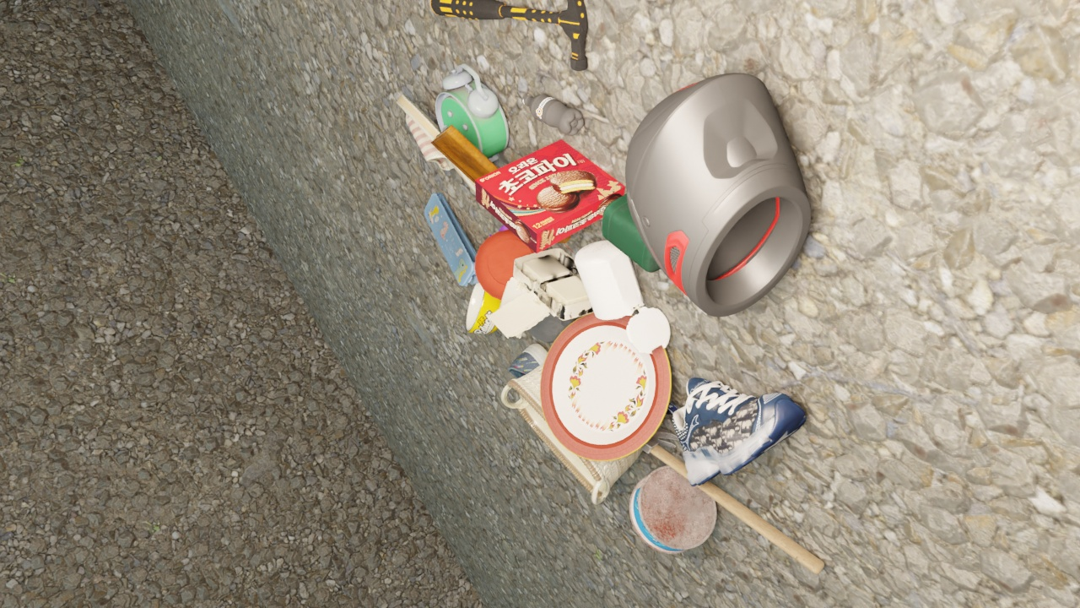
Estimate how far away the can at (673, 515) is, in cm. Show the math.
Edges: (635, 485), (707, 540)
Real span parallel to the image plane ~ 14.2 cm
Span in pixels = sqrt((707 - 635)**2 + (540 - 485)**2) = 91 px
Focal length ~ 770 px
Depth = focal length * real span / span in pixels = 770 * 14.2 / 91 = 120.2 cm
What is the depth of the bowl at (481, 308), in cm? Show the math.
Edges: (478, 282), (470, 333)
Real span parallel to the image plane ~ 9.7 cm
Span in pixels = sqrt((478 - 470)**2 + (333 - 282)**2) = 52 px
Depth = focal length * real span / span in pixels = 770 * 9.7 / 52 = 143.6 cm
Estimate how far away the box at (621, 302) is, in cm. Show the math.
Edges: (585, 245), (651, 352)
Real span parallel to the image plane ~ 17.9 cm
Span in pixels = sqrt((651 - 585)**2 + (352 - 245)**2) = 126 px
Depth = focal length * real span / span in pixels = 770 * 17.9 / 126 = 109.4 cm
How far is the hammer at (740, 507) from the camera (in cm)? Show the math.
Edges: (648, 444), (822, 570)
Real span parallel to the image plane ~ 31.6 cm
Span in pixels = sqrt((822 - 648)**2 + (570 - 444)**2) = 215 px
Depth = focal length * real span / span in pixels = 770 * 31.6 / 215 = 113.2 cm
